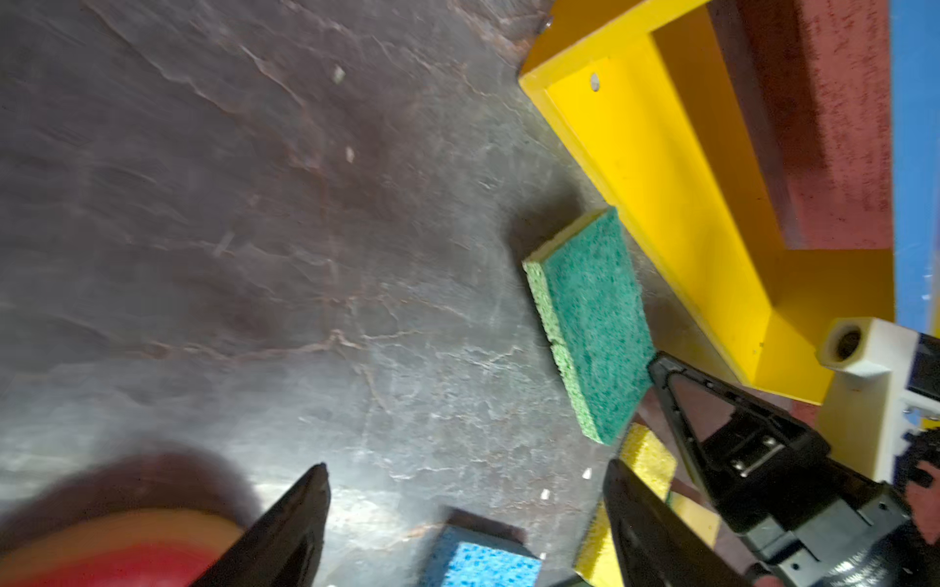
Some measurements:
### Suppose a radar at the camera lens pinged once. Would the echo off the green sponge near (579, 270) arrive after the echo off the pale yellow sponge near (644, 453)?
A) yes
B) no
B)

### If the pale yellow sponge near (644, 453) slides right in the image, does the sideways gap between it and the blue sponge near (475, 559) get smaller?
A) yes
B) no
B)

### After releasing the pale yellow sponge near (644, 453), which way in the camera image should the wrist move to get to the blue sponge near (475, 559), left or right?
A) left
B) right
A)

